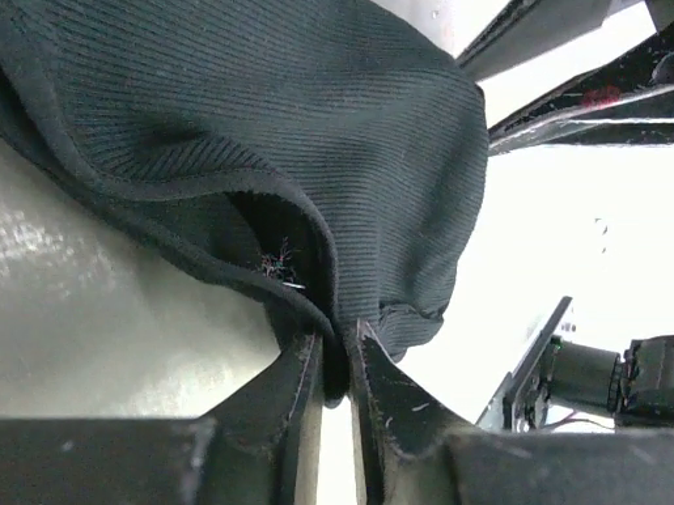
Along the camera's viewing axis, pixel (293, 400) is 0.087 m out.
The real-world distance between pixel (501, 325) and pixel (448, 217) is approximately 0.223 m.
The direct distance between pixel (178, 38) and pixel (507, 194) works out to 0.291 m.
Going straight from pixel (470, 317) to pixel (293, 400) covers 0.269 m.
Of pixel (501, 325) and pixel (470, 317), the one with the larger depth is pixel (501, 325).
In camera coordinates, pixel (507, 194) has a depth of 0.367 m.
Out of pixel (448, 217) and pixel (343, 340), the one further from the camera is pixel (448, 217).
